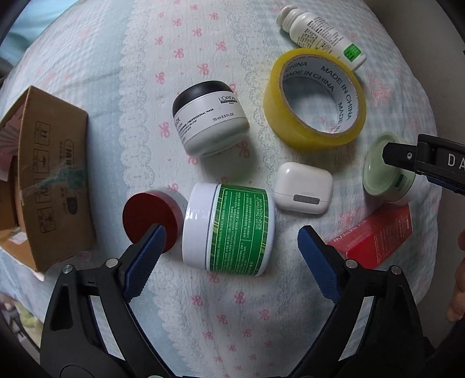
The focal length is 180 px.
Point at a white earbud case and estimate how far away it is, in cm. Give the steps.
Position in the image: (302, 192)
Edge pixels: (299, 212), (307, 164)
Apparent span = √((307 - 299)² + (212 - 164)²) = 49 px
Actual span ≈ 4.3 cm
Distance = focal length × actual span / apparent span = 180 × 4.3 / 49 = 15.8 cm
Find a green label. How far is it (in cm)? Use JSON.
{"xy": [229, 229], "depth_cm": 10.3}
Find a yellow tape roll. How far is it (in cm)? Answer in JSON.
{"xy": [315, 99], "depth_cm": 16.1}
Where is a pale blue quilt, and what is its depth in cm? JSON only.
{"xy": [220, 35], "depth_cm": 16.0}
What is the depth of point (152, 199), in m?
0.127
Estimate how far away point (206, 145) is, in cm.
12.3
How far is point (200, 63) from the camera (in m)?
0.161
